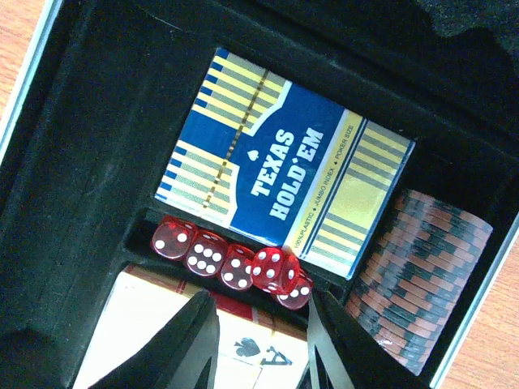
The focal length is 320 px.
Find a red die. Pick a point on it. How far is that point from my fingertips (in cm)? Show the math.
Where the fingertips would meet: pixel (263, 306), depth ≈ 9.5 cm
Red die: pixel (173, 235), depth ≈ 13.3 cm
Ahead = object depth − fingertip depth = 13.3 − 9.5 = 3.8 cm
Right of the fingertips ≈ -3.7 cm
Down from the fingertips ≈ -1.7 cm
Straight-line distance = √(ahead² + right² + down²) = √(3.8² + (-3.7)² + (-1.7)²) = 5.6 cm
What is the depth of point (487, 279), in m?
0.136
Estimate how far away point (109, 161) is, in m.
0.141
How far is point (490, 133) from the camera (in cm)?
12.1
